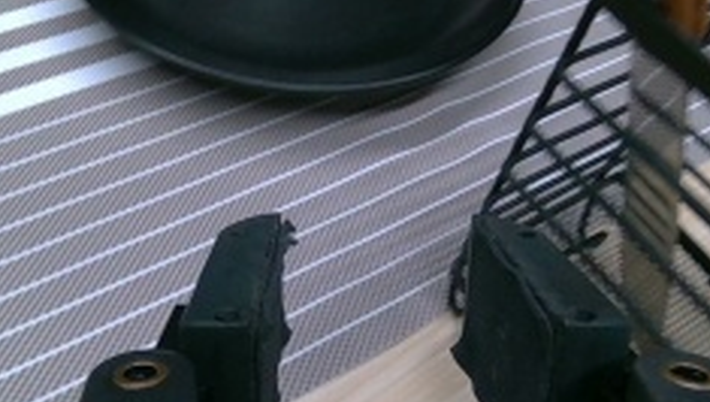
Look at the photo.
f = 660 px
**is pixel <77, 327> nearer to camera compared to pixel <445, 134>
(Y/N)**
Y

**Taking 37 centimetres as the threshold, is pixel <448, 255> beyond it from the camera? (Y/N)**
N

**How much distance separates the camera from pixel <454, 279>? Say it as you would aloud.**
twenty-three centimetres

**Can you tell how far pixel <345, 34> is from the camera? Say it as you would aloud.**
twenty-nine centimetres

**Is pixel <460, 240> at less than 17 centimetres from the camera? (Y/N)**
N

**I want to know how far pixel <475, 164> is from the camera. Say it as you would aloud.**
twenty-seven centimetres

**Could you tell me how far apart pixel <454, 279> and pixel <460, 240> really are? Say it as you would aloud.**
two centimetres

